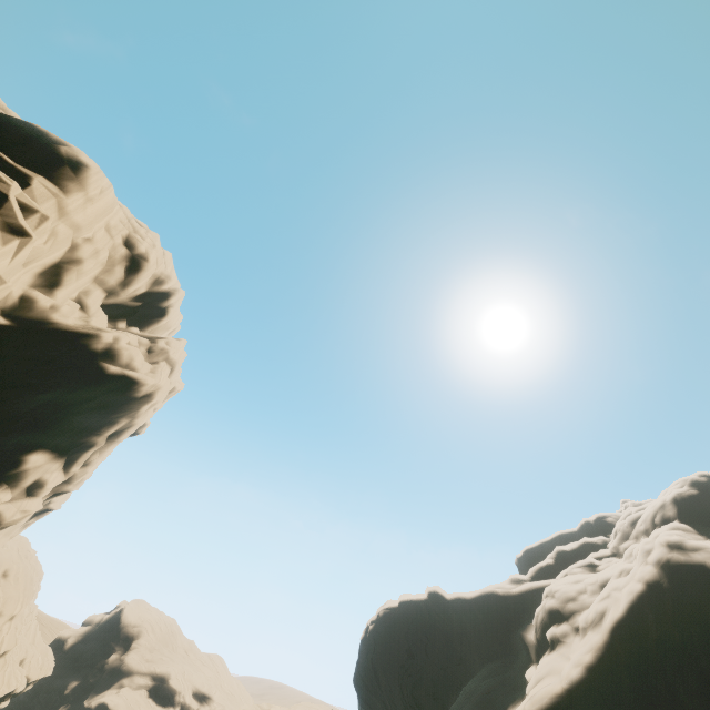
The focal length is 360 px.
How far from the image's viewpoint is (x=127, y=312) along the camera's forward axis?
30.7 metres

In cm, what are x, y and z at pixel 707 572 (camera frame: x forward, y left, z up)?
(2359, -2341, -1449)

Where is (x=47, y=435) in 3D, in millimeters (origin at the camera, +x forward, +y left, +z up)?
(26234, 22750, -5944)

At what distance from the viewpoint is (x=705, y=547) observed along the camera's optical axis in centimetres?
2572

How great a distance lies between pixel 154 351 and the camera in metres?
30.2

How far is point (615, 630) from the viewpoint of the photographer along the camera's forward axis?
23.2m

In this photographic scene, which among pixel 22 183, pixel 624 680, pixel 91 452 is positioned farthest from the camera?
pixel 91 452

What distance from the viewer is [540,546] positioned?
53.3 metres

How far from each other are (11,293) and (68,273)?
3.51 m

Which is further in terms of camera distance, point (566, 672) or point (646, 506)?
point (646, 506)

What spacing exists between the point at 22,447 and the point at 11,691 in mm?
28815

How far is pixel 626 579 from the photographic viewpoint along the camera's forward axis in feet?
88.0

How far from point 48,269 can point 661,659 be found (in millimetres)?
45110

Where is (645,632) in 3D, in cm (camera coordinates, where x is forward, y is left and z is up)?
(2283, -1865, -1787)

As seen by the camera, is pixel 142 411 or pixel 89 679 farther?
pixel 89 679

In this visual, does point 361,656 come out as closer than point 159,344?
No

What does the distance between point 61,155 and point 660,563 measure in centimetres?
4828

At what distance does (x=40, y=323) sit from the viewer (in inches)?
899

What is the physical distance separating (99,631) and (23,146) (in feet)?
327

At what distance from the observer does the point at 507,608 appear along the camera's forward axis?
3578 centimetres

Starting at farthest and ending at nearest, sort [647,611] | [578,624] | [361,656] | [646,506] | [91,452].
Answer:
[361,656], [646,506], [91,452], [578,624], [647,611]

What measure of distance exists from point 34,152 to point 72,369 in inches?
523

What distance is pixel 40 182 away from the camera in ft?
65.5
